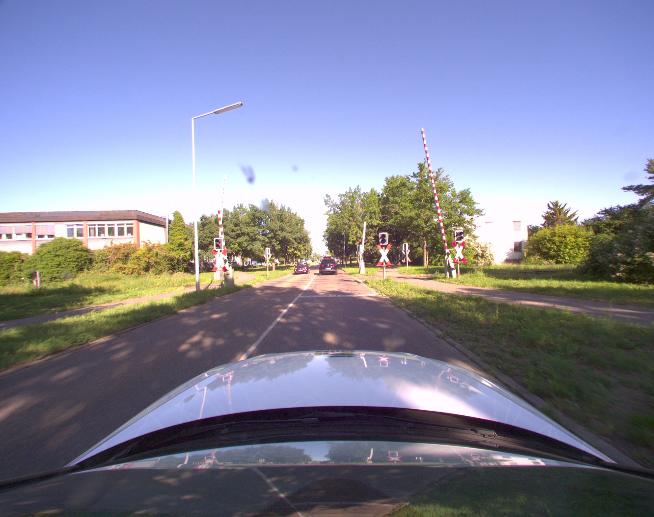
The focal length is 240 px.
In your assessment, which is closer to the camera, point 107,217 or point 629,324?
point 629,324

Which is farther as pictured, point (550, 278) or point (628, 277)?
point (550, 278)

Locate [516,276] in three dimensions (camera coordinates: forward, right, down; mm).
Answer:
(13814, 10427, 1106)

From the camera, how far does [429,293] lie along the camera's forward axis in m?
8.78

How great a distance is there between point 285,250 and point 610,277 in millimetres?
43415

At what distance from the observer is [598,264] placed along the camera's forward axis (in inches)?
441

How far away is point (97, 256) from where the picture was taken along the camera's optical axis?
24.5 meters

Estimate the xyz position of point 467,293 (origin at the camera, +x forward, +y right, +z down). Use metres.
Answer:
(9.33, 5.17, 1.36)

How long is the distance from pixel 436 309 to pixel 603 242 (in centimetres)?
1125

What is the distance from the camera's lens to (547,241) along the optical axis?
113 feet

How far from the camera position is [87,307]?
379 inches

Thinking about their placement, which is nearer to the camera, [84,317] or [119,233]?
[84,317]

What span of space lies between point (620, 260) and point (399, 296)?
8.95 metres

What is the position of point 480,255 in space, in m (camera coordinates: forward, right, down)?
(33.97, 20.68, -0.16)

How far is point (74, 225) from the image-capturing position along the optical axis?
3114cm

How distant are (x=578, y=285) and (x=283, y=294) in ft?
38.3

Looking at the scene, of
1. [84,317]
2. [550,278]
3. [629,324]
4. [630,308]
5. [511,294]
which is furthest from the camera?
[550,278]

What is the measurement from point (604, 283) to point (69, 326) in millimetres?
16645

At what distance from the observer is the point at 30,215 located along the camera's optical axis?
30.7 metres

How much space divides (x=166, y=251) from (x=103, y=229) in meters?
17.8

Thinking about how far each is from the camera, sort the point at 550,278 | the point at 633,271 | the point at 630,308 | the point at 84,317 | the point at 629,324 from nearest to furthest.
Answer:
the point at 629,324, the point at 630,308, the point at 84,317, the point at 633,271, the point at 550,278

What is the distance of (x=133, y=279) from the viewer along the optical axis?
23.3 metres

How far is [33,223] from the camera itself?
3077cm
